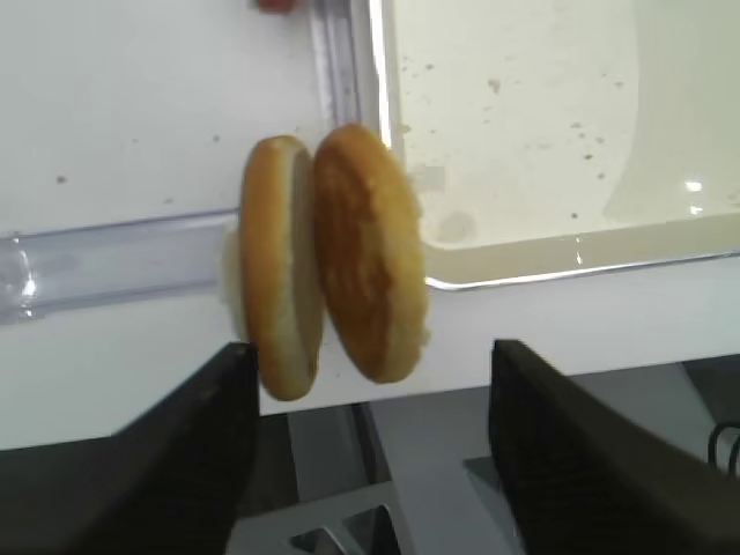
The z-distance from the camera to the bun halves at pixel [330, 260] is 20.8cm.
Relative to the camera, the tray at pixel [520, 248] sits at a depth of 24.9cm.
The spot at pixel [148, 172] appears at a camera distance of 23.5cm.
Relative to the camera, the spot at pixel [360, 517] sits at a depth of 42.2cm.
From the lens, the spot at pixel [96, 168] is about 23.3cm away.
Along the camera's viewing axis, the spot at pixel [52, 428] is 26.4cm out.
